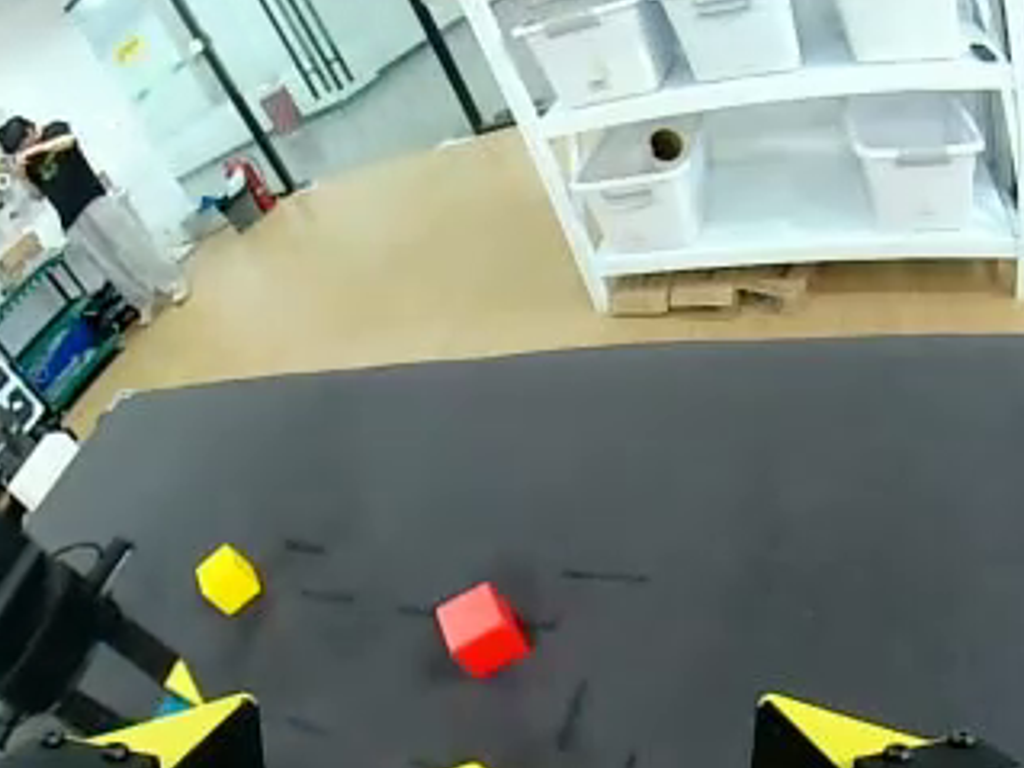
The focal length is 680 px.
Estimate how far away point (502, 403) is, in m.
0.470
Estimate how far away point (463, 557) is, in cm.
38.9
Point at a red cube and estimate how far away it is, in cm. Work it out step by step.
Location: (479, 621)
Endpoints: (462, 593), (499, 668)
Size in pixels = √((499 − 462)² + (668 − 593)²) = 84 px
Real size ≈ 4.1 cm
Distance from the camera = focal length × real size ÷ size in pixels = 680 × 4.1 ÷ 84 = 33.2 cm
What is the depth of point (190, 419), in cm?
67.2
